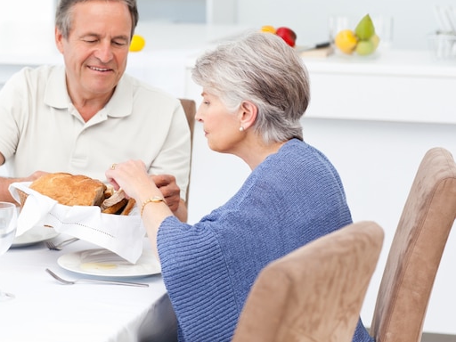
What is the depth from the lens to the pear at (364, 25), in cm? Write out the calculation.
Edges: (366, 14), (366, 40)
True size across the view: about 7.6 cm
Size in pixels = 40 - 14 = 26 px
Focal length: about 1630 px
Distance = focal length * true size / size in pixels = 1630 * 7.6 / 26 = 476.5 cm
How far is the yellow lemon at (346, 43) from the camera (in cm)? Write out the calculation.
Edges: (346, 29), (346, 54)
True size across the view: about 7.5 cm
Size in pixels = 54 - 29 = 25 px
Distance = focal length * true size / size in pixels = 1630 * 7.5 / 25 = 489.0 cm
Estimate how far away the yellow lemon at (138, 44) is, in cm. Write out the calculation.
Edges: (136, 34), (136, 52)
True size across the view: about 5.4 cm
Size in pixels = 52 - 34 = 18 px
Distance = focal length * true size / size in pixels = 1630 * 5.4 / 18 = 489.0 cm
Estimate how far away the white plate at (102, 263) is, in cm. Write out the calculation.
Edges: (56, 262), (159, 264)
True size across the view: about 20.1 cm
Size in pixels = sqrt((159 - 56)^2 + (264 - 262)^2) = 103 px
Distance = focal length * true size / size in pixels = 1630 * 20.1 / 103 = 318.1 cm
